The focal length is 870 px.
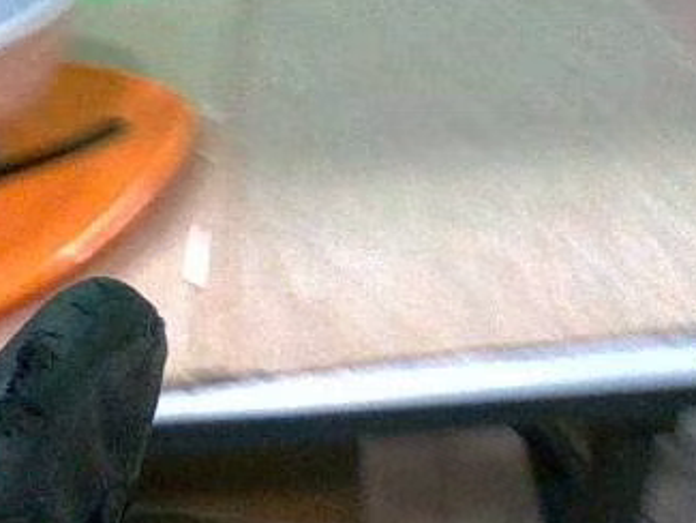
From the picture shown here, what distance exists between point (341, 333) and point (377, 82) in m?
0.176

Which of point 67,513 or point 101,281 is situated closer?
point 67,513

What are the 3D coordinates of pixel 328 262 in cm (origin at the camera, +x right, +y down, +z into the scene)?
(-0.6, 0.0, 30.3)

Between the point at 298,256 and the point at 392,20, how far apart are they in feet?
0.676

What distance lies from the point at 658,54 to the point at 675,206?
131mm

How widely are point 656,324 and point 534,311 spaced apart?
0.038 m

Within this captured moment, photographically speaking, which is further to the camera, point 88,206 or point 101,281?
point 88,206

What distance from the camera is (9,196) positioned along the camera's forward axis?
1.033 ft

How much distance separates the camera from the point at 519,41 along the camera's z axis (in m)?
0.439

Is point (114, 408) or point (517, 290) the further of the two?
point (517, 290)

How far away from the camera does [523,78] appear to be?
40.9 centimetres

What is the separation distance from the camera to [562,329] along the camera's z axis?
0.272 metres

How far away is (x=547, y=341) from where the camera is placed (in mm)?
269

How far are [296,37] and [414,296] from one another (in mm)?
214

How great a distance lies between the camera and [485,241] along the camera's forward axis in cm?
30.8

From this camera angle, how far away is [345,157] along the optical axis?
359mm

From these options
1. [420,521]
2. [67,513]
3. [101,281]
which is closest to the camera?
[67,513]

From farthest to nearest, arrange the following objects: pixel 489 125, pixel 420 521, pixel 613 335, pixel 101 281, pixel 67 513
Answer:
1. pixel 420 521
2. pixel 489 125
3. pixel 613 335
4. pixel 101 281
5. pixel 67 513

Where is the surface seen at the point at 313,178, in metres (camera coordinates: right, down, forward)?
(-0.013, -0.033, 0.348)

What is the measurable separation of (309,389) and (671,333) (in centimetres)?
11.4

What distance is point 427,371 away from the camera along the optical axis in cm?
26.1

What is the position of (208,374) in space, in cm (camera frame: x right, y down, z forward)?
(-4.1, 3.4, 26.3)

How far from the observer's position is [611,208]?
32.1cm
